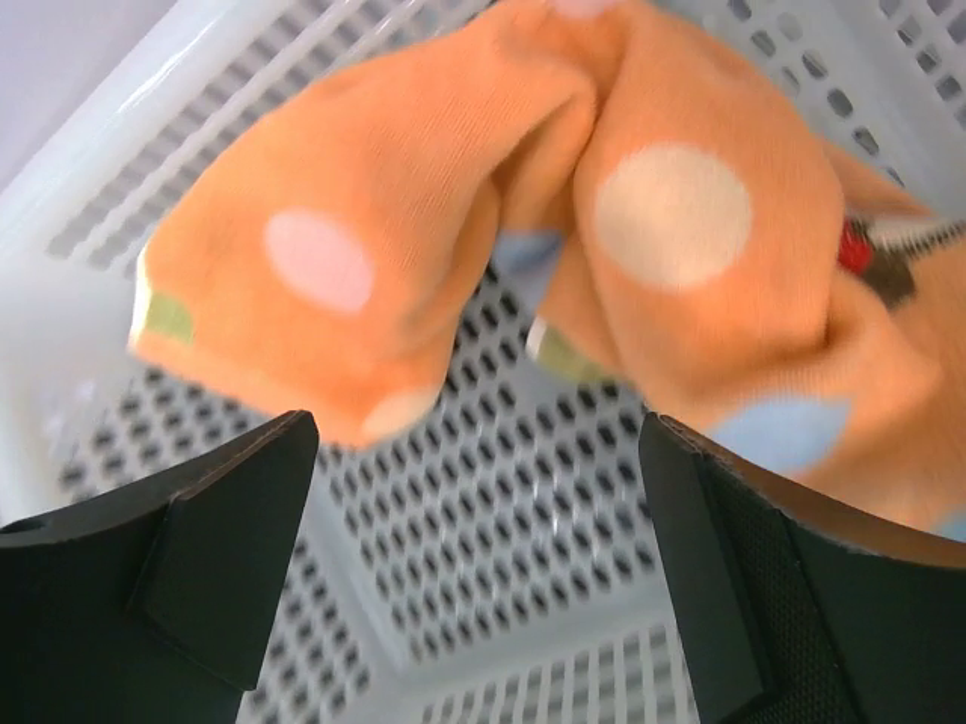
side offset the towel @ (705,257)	right 7.0 cm
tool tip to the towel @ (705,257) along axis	5.8 cm
